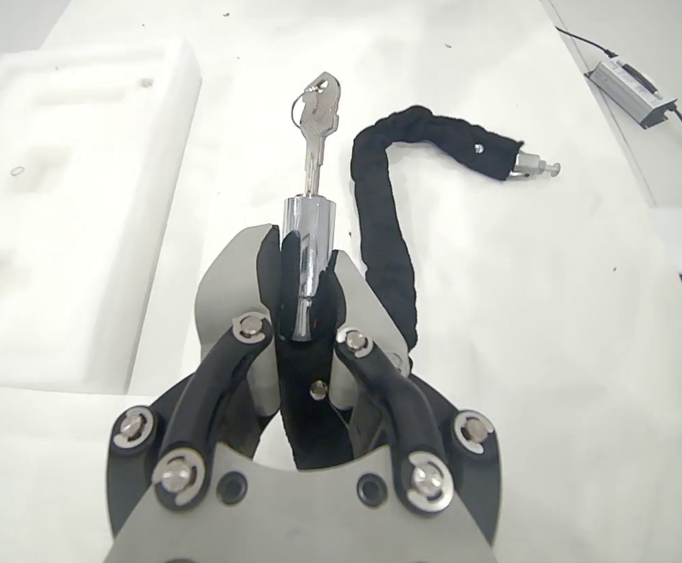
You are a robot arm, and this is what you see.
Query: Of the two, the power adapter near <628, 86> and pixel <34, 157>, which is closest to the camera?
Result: pixel <34, 157>
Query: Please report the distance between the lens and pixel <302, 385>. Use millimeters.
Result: 111mm
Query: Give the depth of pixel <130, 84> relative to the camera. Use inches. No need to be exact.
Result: 10in
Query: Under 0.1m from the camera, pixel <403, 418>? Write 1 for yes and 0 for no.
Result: 1
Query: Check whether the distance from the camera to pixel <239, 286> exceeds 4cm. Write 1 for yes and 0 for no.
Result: 1
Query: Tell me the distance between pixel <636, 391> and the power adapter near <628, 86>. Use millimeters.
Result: 1380mm
